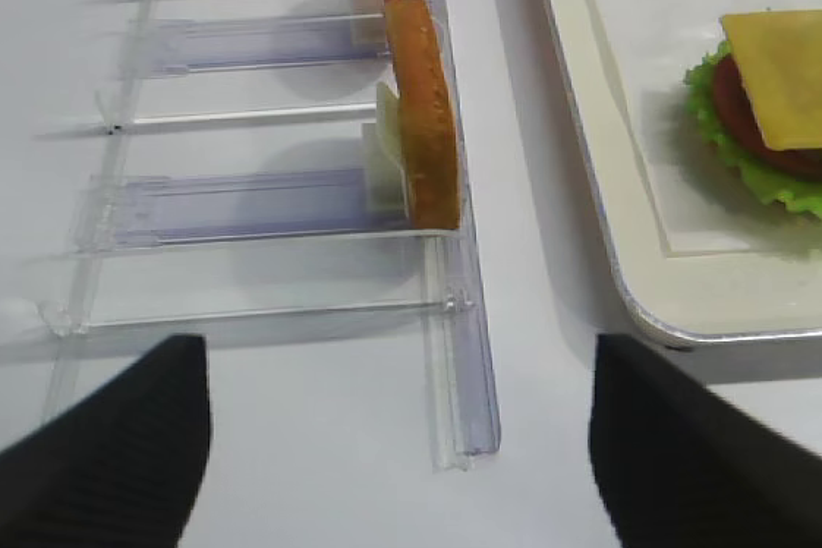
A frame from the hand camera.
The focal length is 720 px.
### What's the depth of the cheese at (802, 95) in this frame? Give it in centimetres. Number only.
30.6

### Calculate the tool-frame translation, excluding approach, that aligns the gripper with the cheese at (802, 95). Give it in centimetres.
right 17.2; up 0.7

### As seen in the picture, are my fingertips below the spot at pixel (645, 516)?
no

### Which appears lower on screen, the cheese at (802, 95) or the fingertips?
the fingertips

